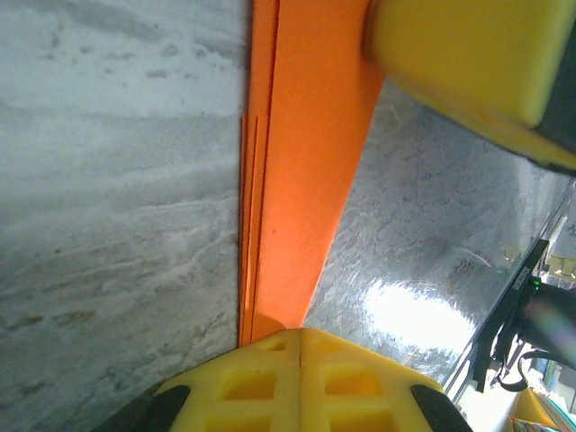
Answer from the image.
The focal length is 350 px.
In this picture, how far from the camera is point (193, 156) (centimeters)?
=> 6.1 cm
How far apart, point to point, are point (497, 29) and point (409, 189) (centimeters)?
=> 6.4 cm
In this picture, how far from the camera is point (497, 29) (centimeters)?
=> 6.6 cm
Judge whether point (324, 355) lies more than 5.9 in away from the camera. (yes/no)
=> no
